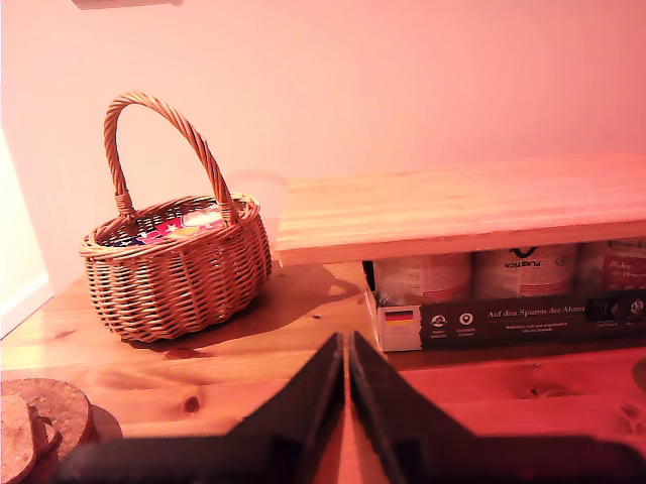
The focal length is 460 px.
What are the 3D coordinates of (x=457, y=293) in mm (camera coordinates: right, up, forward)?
(120, -41, 443)

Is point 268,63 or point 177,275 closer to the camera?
point 177,275

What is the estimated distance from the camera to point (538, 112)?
2.350ft

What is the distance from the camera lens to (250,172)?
0.747m

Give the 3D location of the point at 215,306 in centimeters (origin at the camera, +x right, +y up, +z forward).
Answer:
(-13.6, -6.3, 52.3)

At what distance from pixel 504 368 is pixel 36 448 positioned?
0.394 m

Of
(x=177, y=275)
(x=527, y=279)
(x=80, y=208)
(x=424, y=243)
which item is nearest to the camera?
(x=424, y=243)

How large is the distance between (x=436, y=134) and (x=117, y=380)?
0.563 m

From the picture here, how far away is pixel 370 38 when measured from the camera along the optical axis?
26.63 inches

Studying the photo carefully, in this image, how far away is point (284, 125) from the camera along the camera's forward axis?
0.720m

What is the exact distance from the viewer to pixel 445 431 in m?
0.078

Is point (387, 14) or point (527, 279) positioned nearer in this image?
point (527, 279)

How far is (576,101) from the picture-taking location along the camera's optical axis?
710 mm

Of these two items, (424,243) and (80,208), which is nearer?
(424,243)

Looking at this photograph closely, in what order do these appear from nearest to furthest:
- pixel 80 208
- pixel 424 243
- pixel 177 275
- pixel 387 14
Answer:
pixel 424 243 < pixel 177 275 < pixel 387 14 < pixel 80 208

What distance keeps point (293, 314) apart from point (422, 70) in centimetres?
41.6

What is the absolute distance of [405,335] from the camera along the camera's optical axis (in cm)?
46.1

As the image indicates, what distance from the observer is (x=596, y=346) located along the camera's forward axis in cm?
46.0

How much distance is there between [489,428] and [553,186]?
294 millimetres

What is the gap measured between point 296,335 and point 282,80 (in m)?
0.397

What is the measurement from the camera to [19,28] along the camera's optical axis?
66.8cm

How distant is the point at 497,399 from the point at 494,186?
0.262 meters

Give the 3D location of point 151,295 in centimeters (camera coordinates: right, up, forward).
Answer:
(-19.9, -4.9, 49.9)
